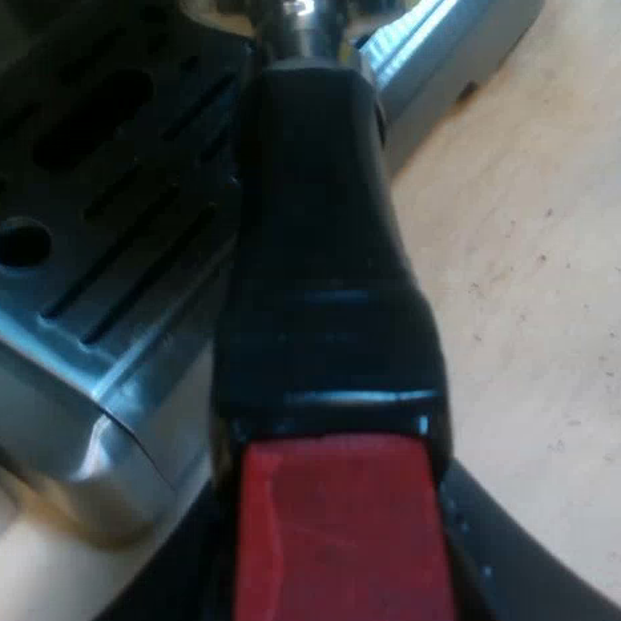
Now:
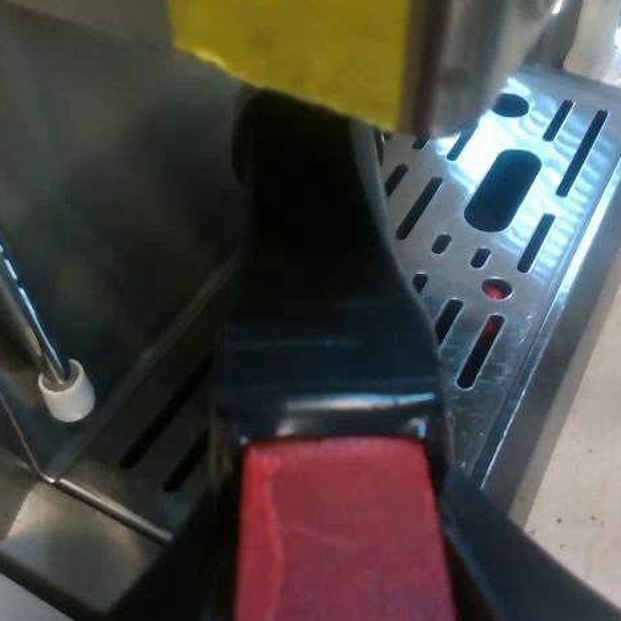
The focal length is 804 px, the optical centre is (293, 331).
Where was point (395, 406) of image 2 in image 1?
moved
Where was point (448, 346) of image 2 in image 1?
hidden
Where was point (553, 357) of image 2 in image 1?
hidden
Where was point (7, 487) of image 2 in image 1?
out of view
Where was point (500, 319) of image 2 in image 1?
hidden
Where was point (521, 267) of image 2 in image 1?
hidden
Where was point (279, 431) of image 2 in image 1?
moved
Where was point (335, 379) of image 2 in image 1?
moved
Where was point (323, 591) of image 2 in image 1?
moved
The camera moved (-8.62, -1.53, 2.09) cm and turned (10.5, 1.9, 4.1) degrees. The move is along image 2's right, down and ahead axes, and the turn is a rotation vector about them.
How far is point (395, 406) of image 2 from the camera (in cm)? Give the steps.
Match in image 1: it moved, so can't triangulate
Estimated depth ~ 8.3 cm
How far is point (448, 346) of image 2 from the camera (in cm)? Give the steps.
Match in image 1: hidden, so can't triangulate
Estimated depth ~ 27.9 cm
